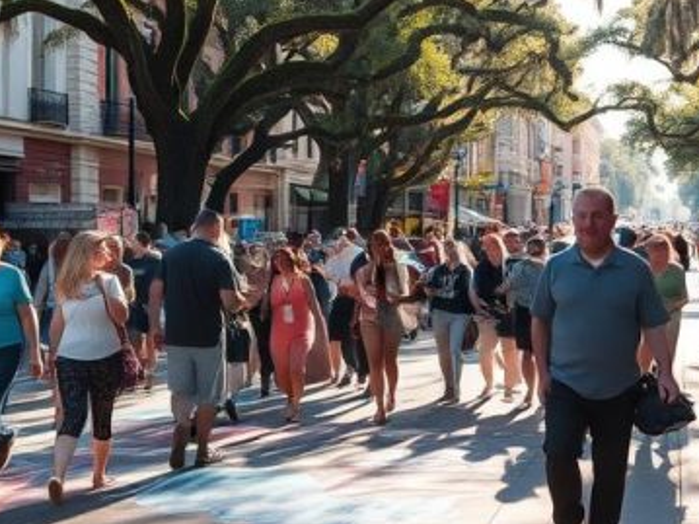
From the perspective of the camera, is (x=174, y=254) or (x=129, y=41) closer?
(x=174, y=254)

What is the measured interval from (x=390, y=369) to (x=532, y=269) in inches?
64.8

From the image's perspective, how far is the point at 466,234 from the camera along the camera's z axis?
65468 mm

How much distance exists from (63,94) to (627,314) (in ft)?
98.7

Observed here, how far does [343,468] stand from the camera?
29.5 feet

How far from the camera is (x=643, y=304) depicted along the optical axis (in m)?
5.91

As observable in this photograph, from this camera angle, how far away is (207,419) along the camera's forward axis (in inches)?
356

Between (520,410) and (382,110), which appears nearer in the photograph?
(520,410)

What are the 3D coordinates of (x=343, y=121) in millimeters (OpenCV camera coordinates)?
(-126, -3437, 32347)

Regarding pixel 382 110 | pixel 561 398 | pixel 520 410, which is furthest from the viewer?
pixel 382 110

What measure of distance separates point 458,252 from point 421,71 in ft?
57.2

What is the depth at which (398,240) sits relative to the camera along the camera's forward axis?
2456 cm

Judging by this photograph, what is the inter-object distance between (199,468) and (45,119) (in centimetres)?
2546

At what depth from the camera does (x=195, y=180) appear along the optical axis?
20.7m

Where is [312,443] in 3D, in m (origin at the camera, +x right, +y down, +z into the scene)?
(-0.28, 1.41, 10.32)

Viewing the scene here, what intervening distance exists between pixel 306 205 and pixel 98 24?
1281 inches

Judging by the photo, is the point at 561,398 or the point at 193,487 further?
the point at 193,487

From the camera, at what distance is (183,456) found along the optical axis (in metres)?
9.10

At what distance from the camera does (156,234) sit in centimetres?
2196

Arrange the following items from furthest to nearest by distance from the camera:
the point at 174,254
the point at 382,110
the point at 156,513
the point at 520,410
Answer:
the point at 382,110, the point at 520,410, the point at 174,254, the point at 156,513

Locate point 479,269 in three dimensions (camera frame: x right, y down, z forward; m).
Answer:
(1.32, 0.08, 13.20)

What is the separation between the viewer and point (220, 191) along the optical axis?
83.3 ft

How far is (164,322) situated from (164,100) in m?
12.0
